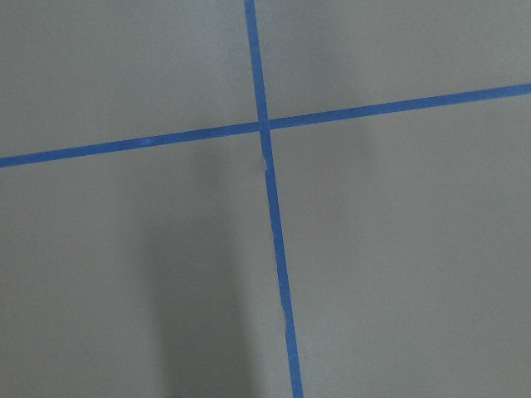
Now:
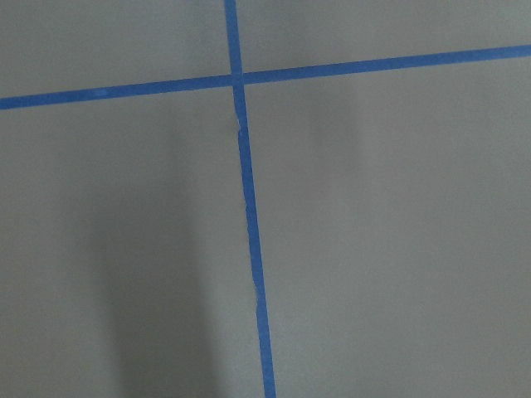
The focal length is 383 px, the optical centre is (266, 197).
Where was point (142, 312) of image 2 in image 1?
[182, 335]
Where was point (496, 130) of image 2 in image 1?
[506, 162]
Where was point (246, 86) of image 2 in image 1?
[271, 131]
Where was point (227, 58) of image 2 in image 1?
[255, 107]
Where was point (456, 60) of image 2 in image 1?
[464, 100]
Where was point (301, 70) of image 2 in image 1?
[320, 115]
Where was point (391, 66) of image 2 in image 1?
[402, 108]
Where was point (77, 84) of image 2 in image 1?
[126, 134]
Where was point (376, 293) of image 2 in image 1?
[397, 318]
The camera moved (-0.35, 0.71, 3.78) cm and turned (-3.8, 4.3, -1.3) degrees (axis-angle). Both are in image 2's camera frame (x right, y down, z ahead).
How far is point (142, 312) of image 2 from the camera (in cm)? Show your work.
In image 1: (182, 335)
Lens distortion: small
Without the rotation = (182, 335) rotated by (3.8, -4.3, 1.3) degrees = (151, 307)
Parallax in x = 151 - 142 = 9 px, too small to triangulate
Estimated depth ≈ 34.3 cm
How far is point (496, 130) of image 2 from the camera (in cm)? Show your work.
In image 1: (506, 162)
Lens distortion: small
Without the rotation = (506, 162) rotated by (3.8, -4.3, 1.3) degrees = (470, 143)
Parallax in x = 470 - 496 = -26 px
Pixels from centre = 470 - 266 = 204 px
Depth = (focal length * move right - pixels from centre * move ahead) / parallax = (383 * (-0.35) - 204 * 3.78) / (-26) = (-134.05 - 771.12) / (-26) = -905.17 / (-26) = 34.8 cm
